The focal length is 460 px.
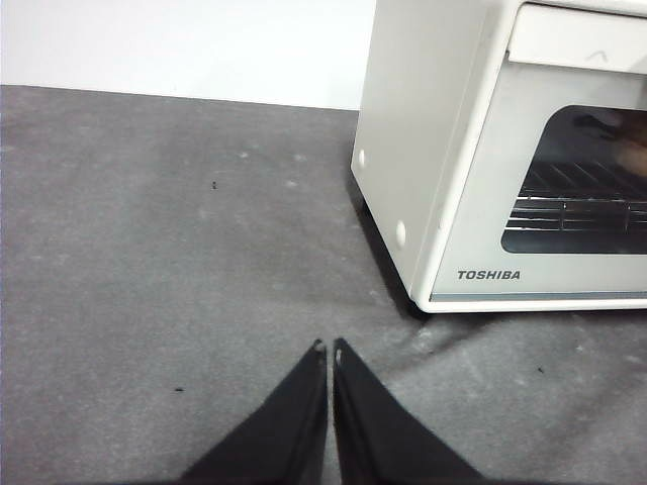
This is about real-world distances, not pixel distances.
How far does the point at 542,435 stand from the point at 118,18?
25.88 inches

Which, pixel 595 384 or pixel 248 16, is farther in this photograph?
pixel 248 16

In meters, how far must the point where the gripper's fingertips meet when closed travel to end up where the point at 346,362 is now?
0.020

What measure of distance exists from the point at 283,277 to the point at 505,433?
0.577ft

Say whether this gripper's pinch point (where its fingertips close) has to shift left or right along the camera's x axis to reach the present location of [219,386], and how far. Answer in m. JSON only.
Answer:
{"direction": "left", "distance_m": 0.062}

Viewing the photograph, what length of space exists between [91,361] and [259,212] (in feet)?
0.645

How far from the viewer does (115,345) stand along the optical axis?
0.267m

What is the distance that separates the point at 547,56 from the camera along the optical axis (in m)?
0.204

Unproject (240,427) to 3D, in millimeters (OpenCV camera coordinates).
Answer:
(-16, 32, 79)

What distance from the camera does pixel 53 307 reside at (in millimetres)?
286

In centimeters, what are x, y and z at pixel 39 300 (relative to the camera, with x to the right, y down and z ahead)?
(-18.3, 3.6, 29.0)

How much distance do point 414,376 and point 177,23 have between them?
1.846 feet

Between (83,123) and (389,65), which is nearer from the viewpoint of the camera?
(389,65)

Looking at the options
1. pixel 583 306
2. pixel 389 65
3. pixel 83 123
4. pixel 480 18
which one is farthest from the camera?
pixel 83 123

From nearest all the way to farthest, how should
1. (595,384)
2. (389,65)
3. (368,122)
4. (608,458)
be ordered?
(608,458)
(595,384)
(389,65)
(368,122)

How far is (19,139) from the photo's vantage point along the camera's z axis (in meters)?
0.484

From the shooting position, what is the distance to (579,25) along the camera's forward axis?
0.199 metres

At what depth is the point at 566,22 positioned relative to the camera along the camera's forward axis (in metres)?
0.198

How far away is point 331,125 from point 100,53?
0.324 m

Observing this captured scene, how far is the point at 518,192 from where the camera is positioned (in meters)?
0.247

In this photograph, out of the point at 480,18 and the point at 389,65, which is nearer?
the point at 480,18

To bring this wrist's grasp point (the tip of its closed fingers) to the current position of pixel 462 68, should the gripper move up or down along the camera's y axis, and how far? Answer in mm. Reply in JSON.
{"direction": "up", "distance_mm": 114}

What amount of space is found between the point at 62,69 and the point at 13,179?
287 millimetres

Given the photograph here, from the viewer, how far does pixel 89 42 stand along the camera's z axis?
0.611 m

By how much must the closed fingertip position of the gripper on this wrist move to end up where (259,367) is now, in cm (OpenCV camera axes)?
(-4.2, 4.2, 14.2)

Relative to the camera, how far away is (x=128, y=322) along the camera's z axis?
0.927 feet

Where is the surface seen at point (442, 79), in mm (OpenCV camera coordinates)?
(59, -87, 245)
